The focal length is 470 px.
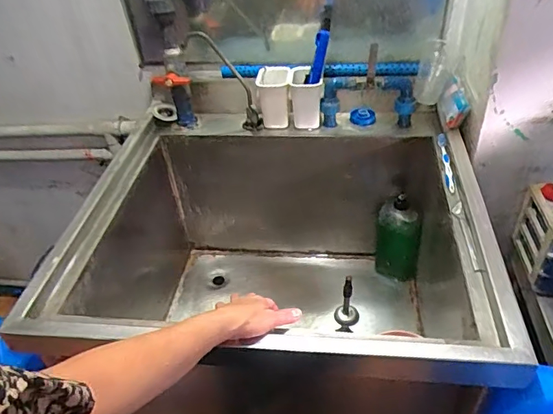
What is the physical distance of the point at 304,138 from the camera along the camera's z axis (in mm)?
1104

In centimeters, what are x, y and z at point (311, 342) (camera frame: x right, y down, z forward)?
(4.7, 17.9, 61.7)

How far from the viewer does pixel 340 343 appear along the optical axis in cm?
61.2

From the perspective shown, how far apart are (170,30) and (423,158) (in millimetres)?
661

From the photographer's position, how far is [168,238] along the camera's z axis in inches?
54.62

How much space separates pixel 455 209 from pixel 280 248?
2.086 ft

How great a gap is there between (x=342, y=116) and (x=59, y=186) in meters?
1.062

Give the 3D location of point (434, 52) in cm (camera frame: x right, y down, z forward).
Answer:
(35.8, -34.9, 105.7)

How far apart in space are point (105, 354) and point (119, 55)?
103.3 cm

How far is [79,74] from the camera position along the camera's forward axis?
4.513 feet

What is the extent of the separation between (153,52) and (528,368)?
107.8 cm

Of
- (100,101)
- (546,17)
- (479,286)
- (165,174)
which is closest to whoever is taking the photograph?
(479,286)

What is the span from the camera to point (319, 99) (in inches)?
42.23

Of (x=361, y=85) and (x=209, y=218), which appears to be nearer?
(x=361, y=85)

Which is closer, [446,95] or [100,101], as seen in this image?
[446,95]

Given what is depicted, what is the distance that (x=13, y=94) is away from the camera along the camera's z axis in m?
1.414

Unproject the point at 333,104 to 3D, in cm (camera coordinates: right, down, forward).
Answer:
(13.1, -23.5, 107.2)

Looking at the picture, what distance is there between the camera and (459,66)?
1.059 m

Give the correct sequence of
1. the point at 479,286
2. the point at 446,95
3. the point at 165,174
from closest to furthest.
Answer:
the point at 479,286 → the point at 446,95 → the point at 165,174

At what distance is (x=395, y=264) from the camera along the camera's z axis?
1244 millimetres

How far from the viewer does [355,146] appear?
1104 millimetres

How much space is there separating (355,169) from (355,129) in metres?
0.122

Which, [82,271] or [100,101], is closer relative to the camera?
[82,271]
